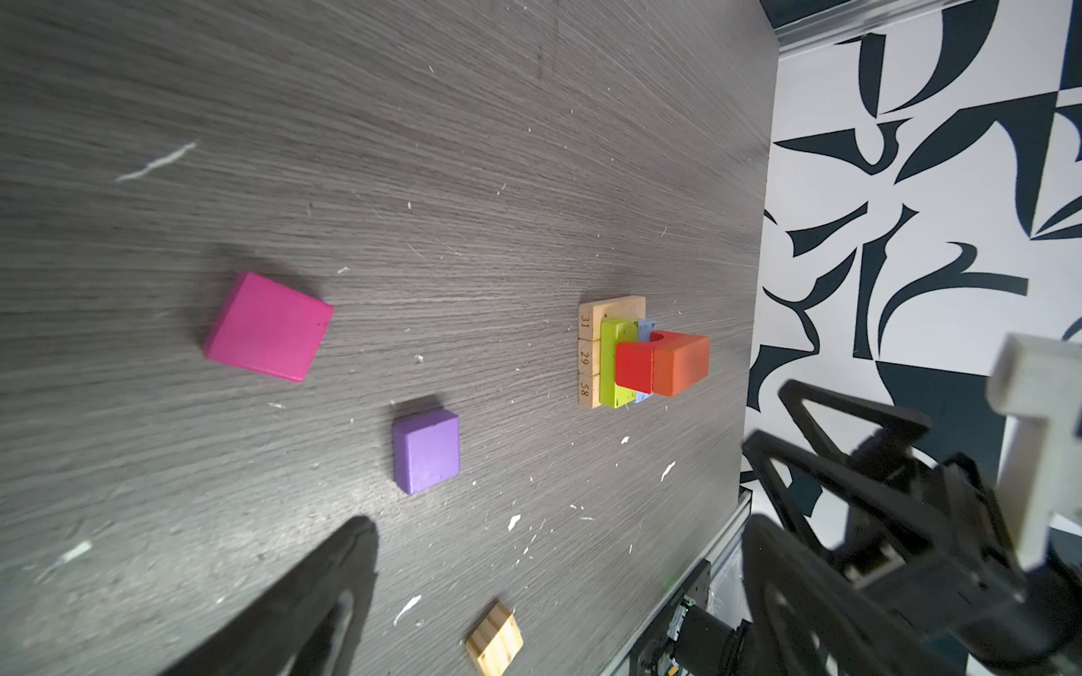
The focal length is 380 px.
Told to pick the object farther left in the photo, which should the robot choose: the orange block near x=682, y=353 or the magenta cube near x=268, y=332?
The magenta cube.
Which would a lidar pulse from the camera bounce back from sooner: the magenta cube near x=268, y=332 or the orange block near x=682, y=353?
The magenta cube.
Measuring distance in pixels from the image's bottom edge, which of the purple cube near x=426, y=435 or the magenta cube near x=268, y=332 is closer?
The purple cube.
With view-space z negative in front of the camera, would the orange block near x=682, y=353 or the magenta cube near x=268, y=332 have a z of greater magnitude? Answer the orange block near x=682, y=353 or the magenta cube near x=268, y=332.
The orange block.
